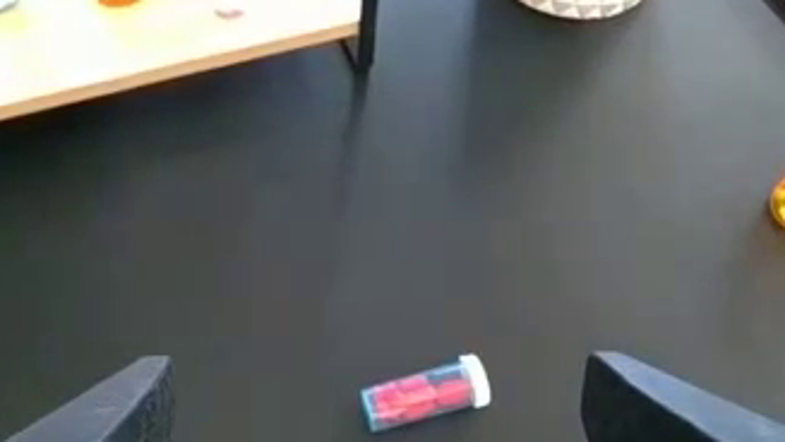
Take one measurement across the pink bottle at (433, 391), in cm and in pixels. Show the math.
Real size ≈ 6.5 cm
Edge pixels: (364, 409), (487, 378)
Apparent size = sqrt((487 - 364)^2 + (409 - 378)^2) = 127 px
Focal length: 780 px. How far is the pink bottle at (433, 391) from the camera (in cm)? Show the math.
Distance from the camera = focal length * real size / apparent size = 780 * 6.5 / 127 = 39.9 cm
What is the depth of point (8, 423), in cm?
40.8
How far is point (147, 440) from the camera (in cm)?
9.2
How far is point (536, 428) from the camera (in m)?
0.406
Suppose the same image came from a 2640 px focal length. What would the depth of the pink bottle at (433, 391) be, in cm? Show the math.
Distance from the camera = focal length * real size / apparent size = 2640 * 6.5 / 127 = 135.1 cm
